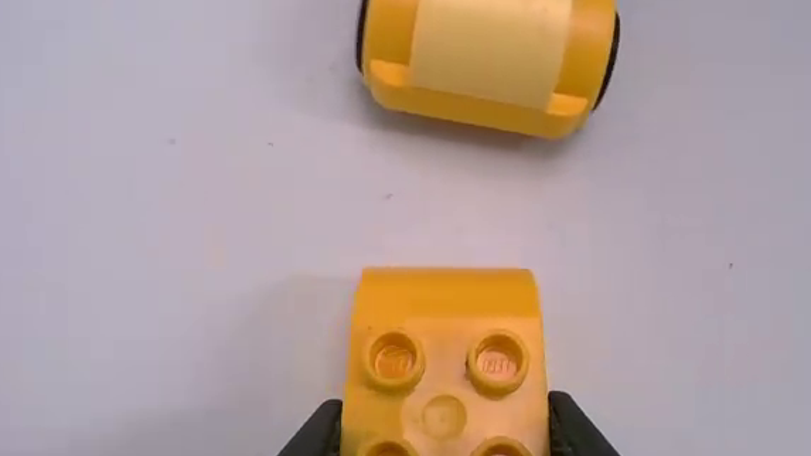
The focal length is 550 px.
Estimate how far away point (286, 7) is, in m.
0.16
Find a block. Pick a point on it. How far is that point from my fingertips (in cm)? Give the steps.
Where the fingertips would meet: pixel (445, 429), depth ≈ 9.5 cm
Block: pixel (445, 415), depth ≈ 8.4 cm
Ahead = object depth - fingertip depth = 8.4 - 9.5 = -1.1 cm
Right of the fingertips ≈ 0.0 cm
Down from the fingertips ≈ -0.6 cm
Straight-line distance = √(ahead² + right² + down²) = √((-1.1)² + 0.0² + (-0.6)²) = 1.3 cm
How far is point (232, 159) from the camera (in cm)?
13.5
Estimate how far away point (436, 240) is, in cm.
13.1
